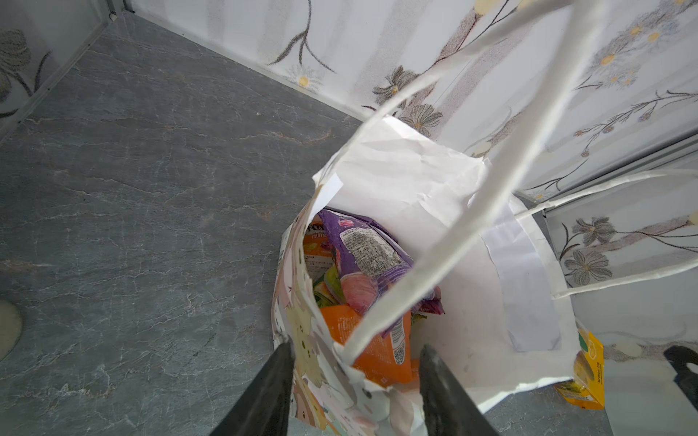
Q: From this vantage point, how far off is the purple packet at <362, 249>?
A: 240 mm
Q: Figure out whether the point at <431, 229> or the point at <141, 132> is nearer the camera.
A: The point at <431, 229>
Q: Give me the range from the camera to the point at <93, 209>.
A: 281 mm
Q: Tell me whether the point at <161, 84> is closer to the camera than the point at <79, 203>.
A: No
